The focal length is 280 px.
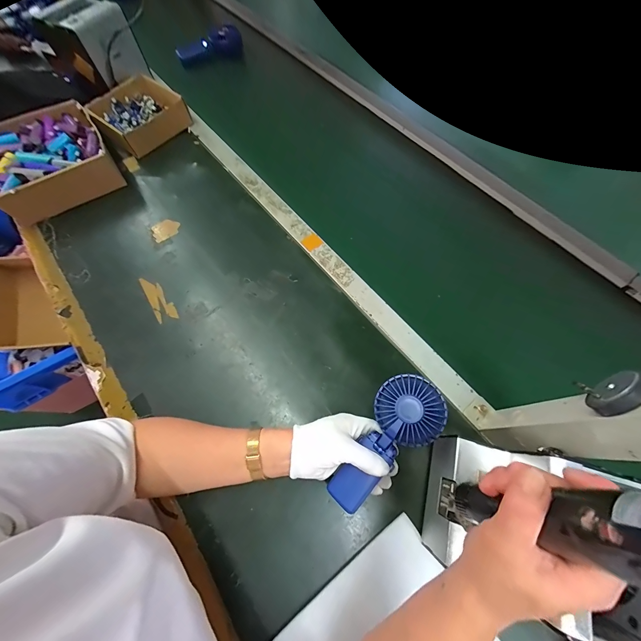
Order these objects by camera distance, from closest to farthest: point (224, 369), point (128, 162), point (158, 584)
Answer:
point (158, 584) < point (224, 369) < point (128, 162)

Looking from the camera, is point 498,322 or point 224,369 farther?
point 498,322

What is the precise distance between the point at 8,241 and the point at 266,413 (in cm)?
94.1

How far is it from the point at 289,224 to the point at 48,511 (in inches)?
19.10

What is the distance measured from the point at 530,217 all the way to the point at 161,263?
0.74m

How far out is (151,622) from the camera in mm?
187

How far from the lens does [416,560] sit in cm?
32.3

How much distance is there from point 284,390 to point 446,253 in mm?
494

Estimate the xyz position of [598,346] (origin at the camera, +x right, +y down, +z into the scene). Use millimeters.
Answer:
(513, 48, 512)

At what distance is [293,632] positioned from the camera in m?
0.30

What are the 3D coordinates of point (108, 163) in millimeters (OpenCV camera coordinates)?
(-413, -305, 540)

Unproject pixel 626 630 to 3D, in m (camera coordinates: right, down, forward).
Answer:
(0.255, 0.258, 0.231)

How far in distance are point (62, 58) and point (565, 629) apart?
44.74 inches

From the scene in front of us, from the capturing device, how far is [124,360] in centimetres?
43.3

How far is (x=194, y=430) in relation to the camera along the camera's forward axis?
34.8cm

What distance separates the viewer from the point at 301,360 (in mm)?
438

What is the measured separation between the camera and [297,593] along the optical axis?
0.32m

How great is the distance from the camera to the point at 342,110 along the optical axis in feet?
2.21

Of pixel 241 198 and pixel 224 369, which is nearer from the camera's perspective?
pixel 224 369

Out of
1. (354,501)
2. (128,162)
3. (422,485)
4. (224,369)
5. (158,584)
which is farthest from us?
(128,162)

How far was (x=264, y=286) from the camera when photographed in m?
0.49

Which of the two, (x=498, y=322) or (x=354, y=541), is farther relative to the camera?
(x=498, y=322)

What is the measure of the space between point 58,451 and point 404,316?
0.63 meters
